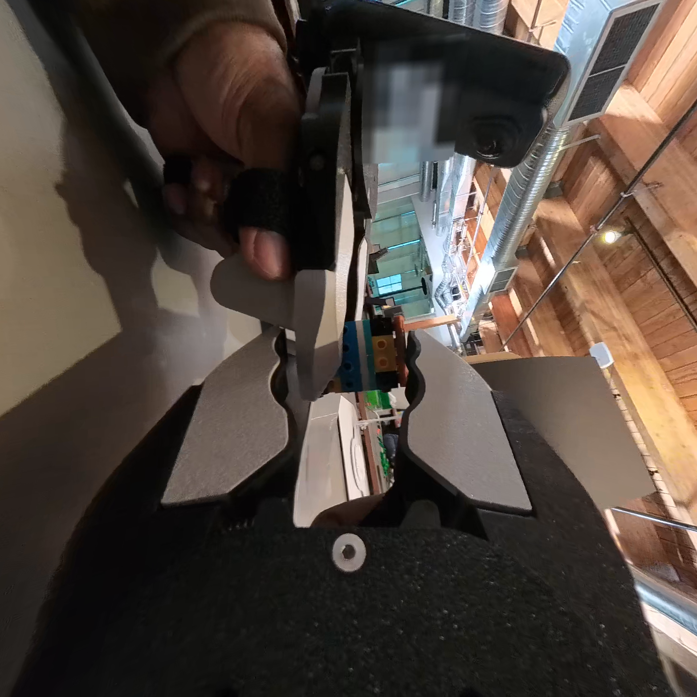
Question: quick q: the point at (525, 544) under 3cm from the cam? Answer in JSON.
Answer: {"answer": false}

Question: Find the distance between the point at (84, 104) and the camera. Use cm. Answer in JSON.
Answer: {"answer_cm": 13.2}

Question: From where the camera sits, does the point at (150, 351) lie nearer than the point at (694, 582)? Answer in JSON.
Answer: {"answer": true}

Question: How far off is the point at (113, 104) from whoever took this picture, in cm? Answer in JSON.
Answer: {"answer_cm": 15.0}

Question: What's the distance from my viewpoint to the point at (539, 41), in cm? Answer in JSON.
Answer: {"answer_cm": 308.8}

